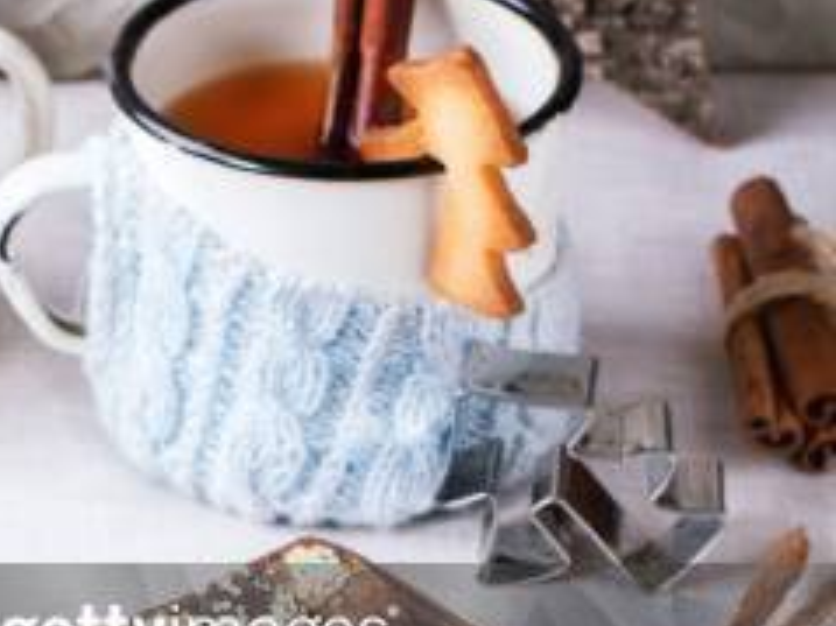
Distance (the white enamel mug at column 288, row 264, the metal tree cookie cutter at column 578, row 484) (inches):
3
